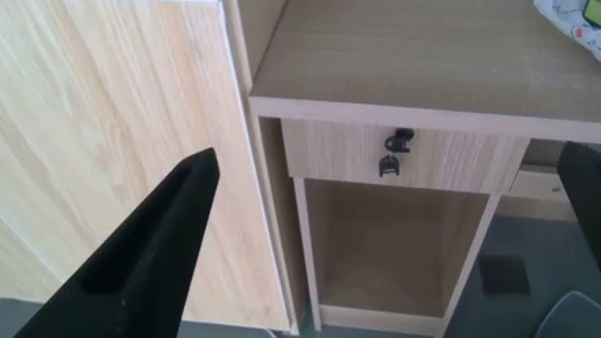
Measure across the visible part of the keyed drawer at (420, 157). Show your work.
Real size ≈ 29.3 cm
Opposite edges: (286, 147), (518, 166)
Size in pixels = √((518 − 286)² + (166 − 147)²) = 233 px
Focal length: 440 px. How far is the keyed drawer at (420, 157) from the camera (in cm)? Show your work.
Distance = focal length × real size / size in pixels = 440 × 29.3 / 233 = 55.3 cm
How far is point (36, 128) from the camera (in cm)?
58.6
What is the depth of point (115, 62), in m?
0.48
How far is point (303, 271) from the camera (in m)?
0.95
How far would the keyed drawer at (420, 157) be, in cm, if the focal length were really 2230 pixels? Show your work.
Distance = focal length × real size / size in pixels = 2230 × 29.3 / 233 = 280.4 cm
